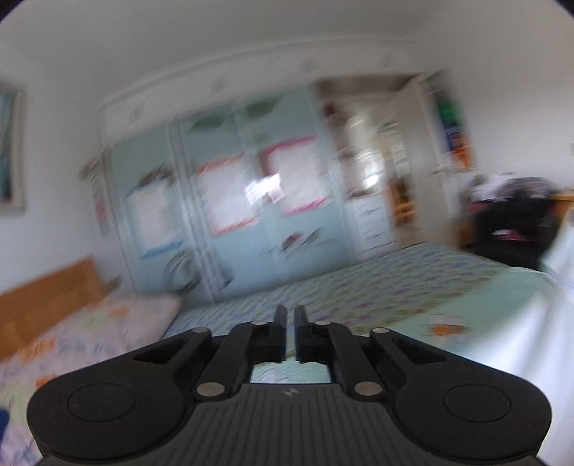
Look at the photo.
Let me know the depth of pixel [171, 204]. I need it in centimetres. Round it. 223
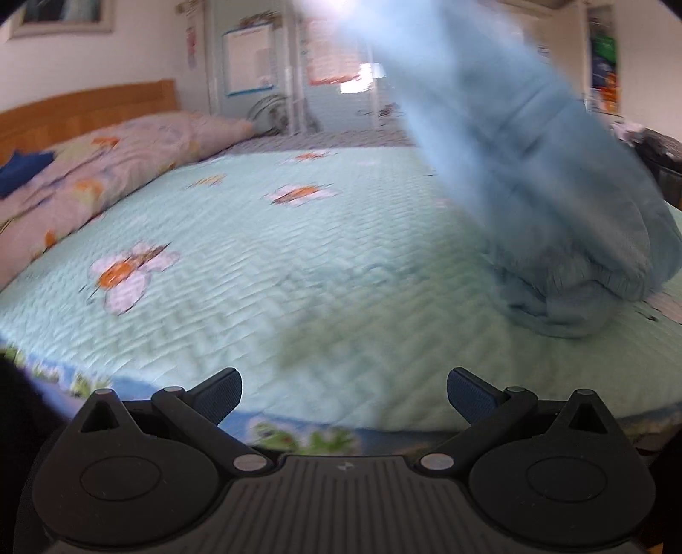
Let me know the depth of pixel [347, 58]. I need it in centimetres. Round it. 204
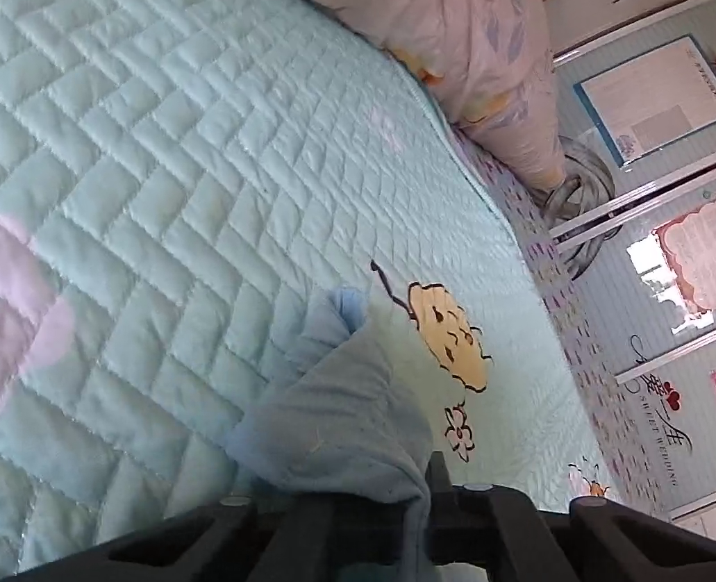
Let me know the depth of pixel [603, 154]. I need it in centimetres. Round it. 195
